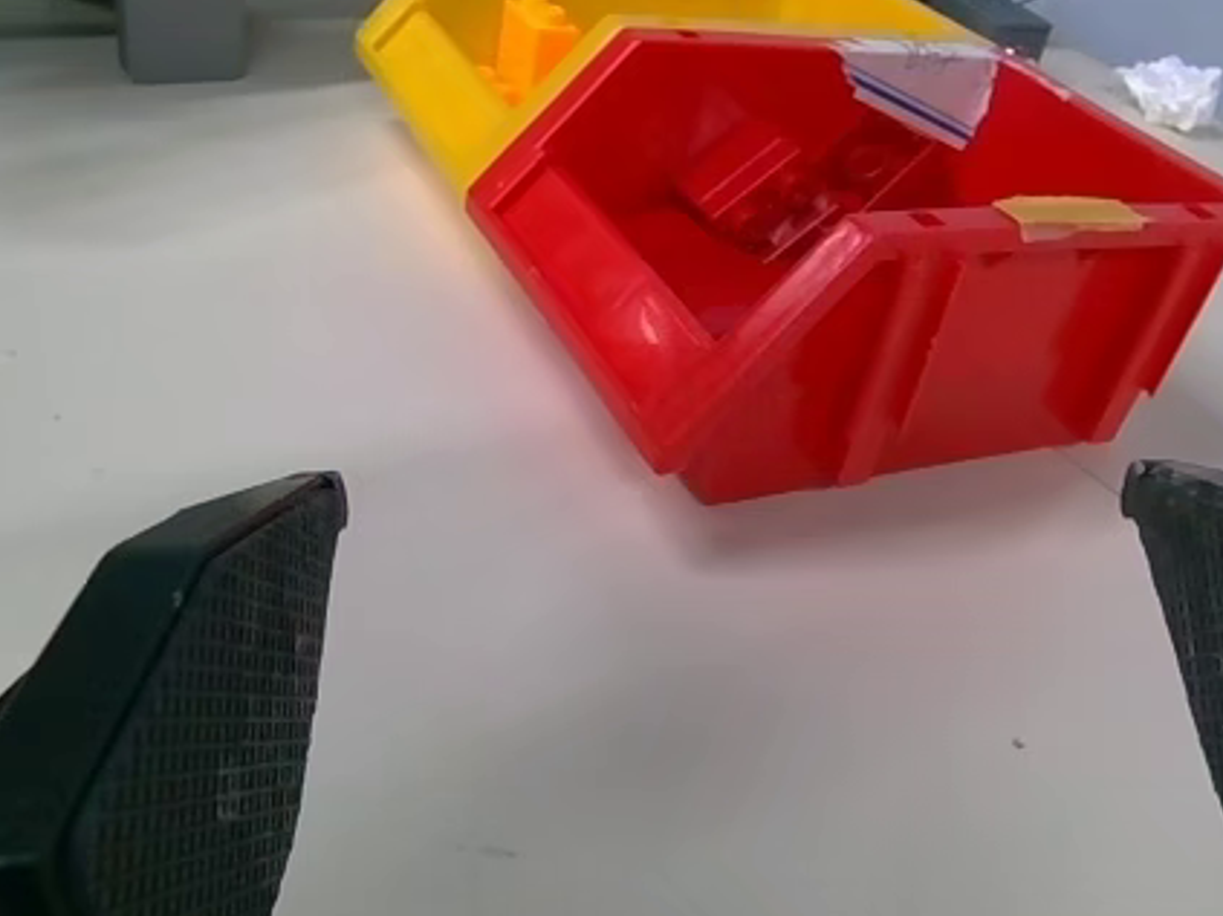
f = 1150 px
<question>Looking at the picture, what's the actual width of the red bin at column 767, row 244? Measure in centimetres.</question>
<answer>Approx. 18.6 centimeters.</answer>
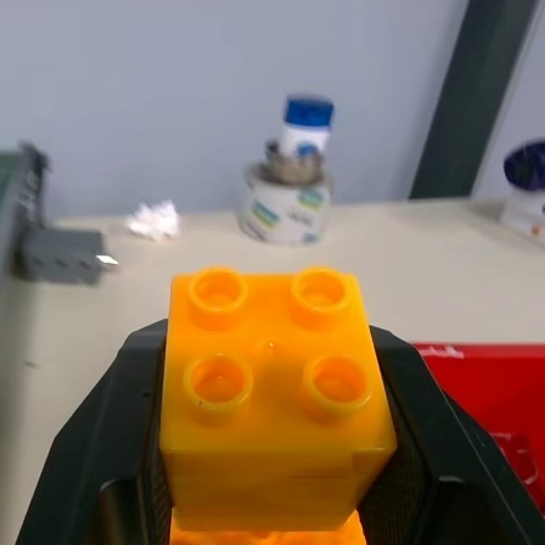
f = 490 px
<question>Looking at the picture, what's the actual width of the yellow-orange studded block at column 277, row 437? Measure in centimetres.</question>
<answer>Approx. 3.1 centimeters.</answer>
